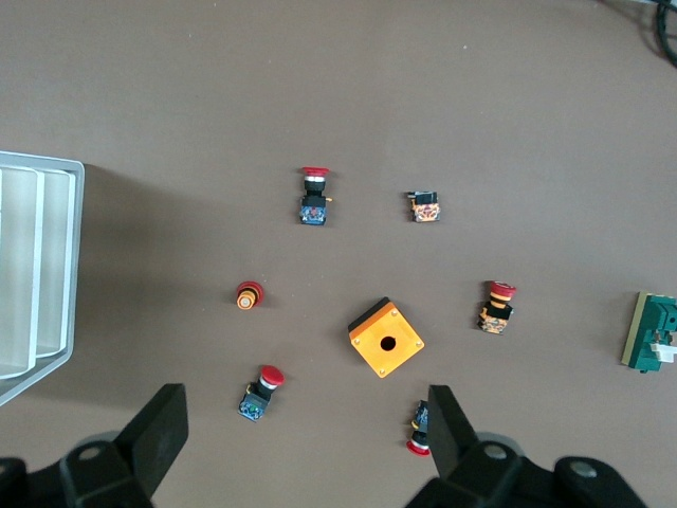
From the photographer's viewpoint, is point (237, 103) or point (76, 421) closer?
point (237, 103)

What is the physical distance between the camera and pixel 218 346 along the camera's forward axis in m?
0.617

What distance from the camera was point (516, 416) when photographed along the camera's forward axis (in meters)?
0.671

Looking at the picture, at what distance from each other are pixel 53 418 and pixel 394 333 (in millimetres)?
532

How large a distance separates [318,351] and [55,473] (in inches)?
21.03

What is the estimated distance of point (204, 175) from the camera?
0.575m

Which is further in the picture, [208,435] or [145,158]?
[208,435]

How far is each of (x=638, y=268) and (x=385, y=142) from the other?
448 millimetres

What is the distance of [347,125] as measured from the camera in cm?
57.7

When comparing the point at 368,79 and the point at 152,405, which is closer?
the point at 152,405

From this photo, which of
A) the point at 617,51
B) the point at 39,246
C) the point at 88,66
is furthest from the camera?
the point at 617,51

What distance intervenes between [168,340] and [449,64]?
570 millimetres

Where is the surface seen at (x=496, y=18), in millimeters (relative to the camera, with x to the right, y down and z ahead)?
(216, -335, 566)

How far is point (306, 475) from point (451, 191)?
50.6cm

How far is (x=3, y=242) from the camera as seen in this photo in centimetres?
45.3

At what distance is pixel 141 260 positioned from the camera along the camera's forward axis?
1.930 ft

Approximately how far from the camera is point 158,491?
649mm

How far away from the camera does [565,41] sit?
57.7 centimetres

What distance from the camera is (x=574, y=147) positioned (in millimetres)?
603

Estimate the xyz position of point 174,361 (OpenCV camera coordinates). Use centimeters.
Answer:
(-25.3, 15.5, 61.6)

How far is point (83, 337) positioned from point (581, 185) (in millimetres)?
777

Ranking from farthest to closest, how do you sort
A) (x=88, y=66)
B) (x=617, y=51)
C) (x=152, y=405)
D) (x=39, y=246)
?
(x=617, y=51) → (x=88, y=66) → (x=39, y=246) → (x=152, y=405)

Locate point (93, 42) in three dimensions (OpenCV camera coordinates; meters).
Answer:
(-0.328, -0.286, 0.538)
